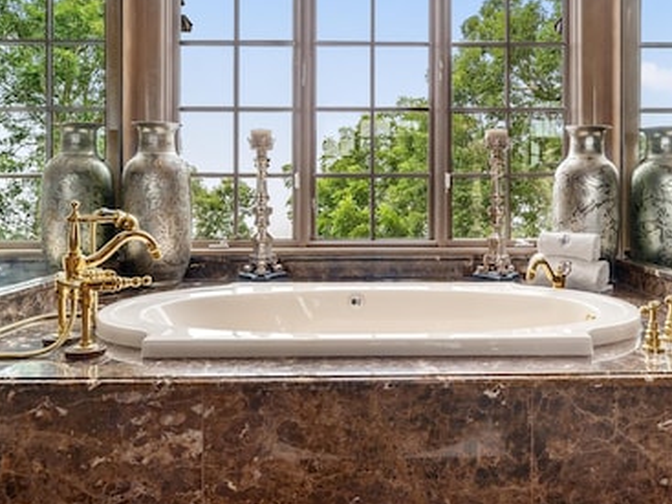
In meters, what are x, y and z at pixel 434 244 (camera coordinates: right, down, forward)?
(0.43, -0.03, 2.85)

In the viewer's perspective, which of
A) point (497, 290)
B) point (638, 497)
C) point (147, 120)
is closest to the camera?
point (638, 497)

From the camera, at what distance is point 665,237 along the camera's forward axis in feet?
7.88

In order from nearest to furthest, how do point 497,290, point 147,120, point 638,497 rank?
point 638,497
point 497,290
point 147,120

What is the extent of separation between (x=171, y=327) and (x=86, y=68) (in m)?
1.30

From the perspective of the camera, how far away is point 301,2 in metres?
2.79

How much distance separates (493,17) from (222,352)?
192cm

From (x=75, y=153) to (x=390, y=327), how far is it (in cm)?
132

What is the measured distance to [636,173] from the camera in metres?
2.56

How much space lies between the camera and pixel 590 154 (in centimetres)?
255

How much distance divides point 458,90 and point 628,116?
2.32ft

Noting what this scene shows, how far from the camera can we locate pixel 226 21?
9.26ft

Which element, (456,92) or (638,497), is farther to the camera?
(456,92)

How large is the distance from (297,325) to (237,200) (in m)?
0.71

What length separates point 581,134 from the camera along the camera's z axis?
2558 mm

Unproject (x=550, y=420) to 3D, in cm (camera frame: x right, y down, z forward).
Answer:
(47, 37, 147)

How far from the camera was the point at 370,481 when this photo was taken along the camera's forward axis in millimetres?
1504

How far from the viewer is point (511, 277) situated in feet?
8.55

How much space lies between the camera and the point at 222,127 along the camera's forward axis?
2871 mm

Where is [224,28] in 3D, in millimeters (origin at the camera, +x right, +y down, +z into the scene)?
(-469, -947, 2827)

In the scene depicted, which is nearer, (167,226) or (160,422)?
(160,422)

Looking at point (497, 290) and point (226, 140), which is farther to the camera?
point (226, 140)

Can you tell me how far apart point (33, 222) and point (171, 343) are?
3.40ft
